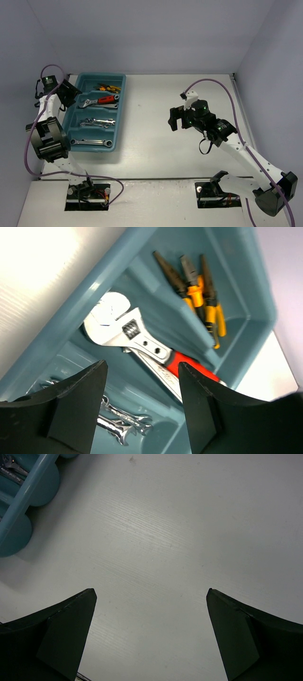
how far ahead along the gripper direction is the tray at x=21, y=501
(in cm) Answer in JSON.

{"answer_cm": 21.2}

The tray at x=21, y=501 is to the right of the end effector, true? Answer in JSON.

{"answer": false}

